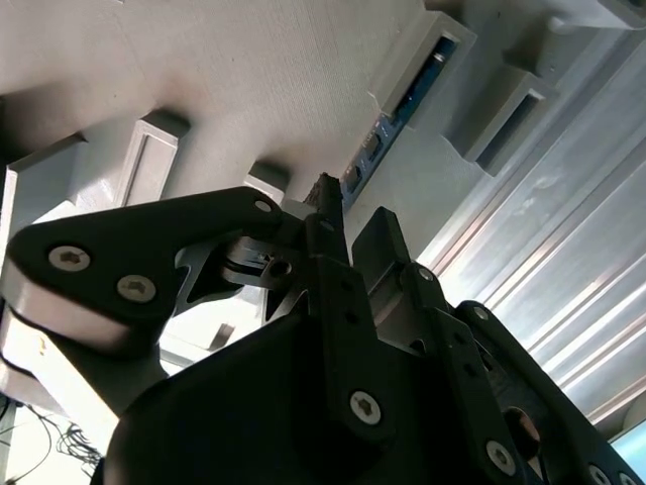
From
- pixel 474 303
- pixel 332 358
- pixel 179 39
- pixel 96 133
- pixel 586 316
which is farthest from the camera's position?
pixel 586 316

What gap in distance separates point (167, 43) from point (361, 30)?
7.4cm

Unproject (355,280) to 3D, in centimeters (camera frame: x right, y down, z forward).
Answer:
(0.8, 1.0, 9.7)

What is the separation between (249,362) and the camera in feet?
0.235

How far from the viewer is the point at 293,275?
4.53 inches

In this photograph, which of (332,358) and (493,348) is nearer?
(332,358)

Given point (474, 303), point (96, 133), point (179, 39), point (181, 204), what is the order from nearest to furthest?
point (181, 204)
point (474, 303)
point (179, 39)
point (96, 133)

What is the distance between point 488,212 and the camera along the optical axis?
7.42 inches

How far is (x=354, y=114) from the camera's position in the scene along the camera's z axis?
162 mm

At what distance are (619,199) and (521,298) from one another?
6.6 cm

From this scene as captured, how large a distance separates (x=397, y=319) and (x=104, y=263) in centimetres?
7.7

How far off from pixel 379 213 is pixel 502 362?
0.070m

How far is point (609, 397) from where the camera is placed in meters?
0.246

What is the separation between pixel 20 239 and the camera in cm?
7.0

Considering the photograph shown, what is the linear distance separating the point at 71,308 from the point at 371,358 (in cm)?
5.3

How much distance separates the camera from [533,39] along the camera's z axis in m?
0.146

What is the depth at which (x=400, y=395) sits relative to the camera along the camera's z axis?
79mm

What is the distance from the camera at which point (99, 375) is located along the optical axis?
0.219 feet

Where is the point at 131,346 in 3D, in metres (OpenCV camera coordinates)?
(-0.033, 0.019, 0.070)

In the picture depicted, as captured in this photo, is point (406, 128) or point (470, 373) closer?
point (470, 373)

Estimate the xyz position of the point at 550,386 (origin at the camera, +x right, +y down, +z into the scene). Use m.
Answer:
(0.058, 0.037, 0.101)

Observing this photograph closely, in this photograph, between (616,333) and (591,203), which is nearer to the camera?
(591,203)

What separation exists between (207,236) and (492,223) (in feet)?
0.478
